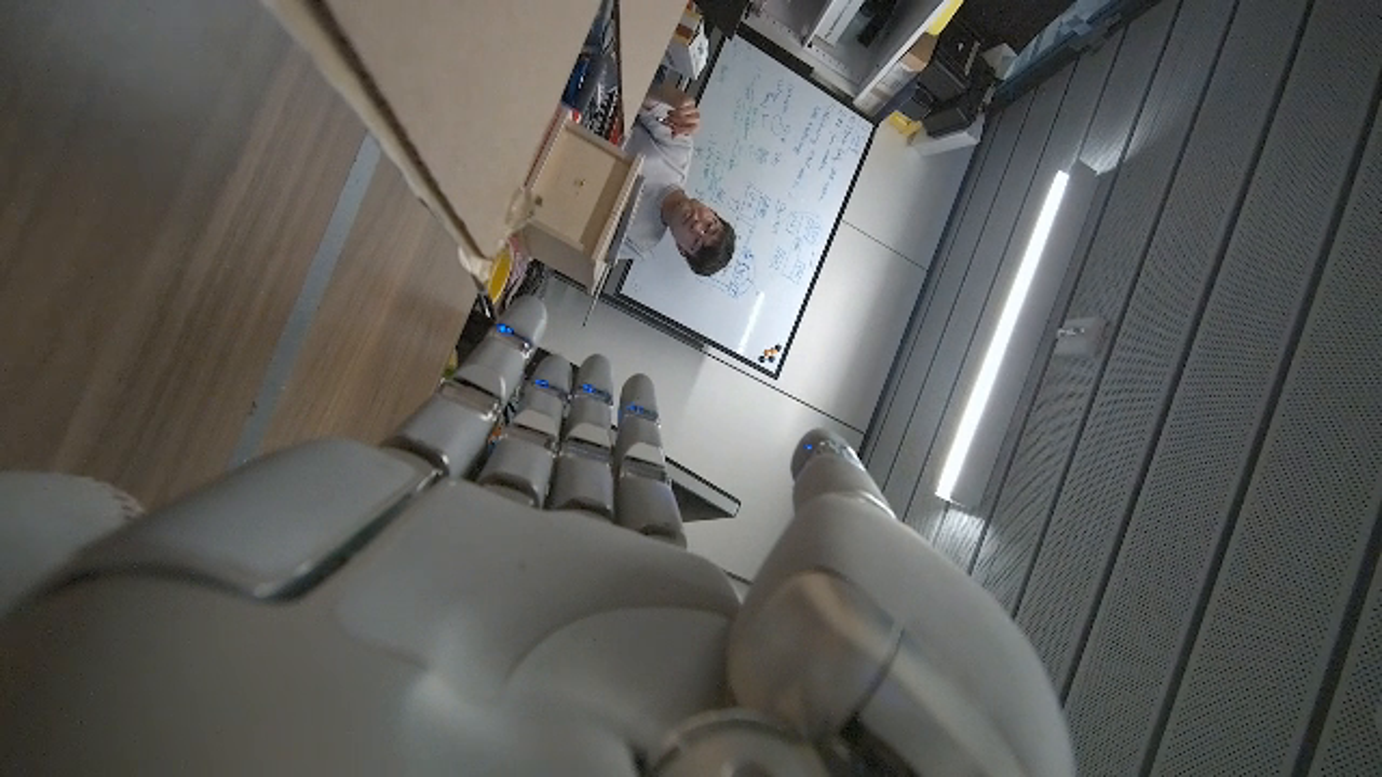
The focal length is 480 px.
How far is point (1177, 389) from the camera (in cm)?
128.0
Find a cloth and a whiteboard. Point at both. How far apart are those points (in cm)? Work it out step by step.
Cloth: at (664, 147), depth ~ 161.0 cm
Whiteboard: at (784, 137), depth ~ 208.6 cm
Difference across the image ~ 58.0 cm
Depth difference = 208.6 - 161.0 = 47.6 cm
Distance = sqrt(difference across the image**2 + depth difference**2) = sqrt(58.0**2 + 47.6**2) = 75.0 cm
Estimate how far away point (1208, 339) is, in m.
1.257
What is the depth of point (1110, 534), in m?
1.305
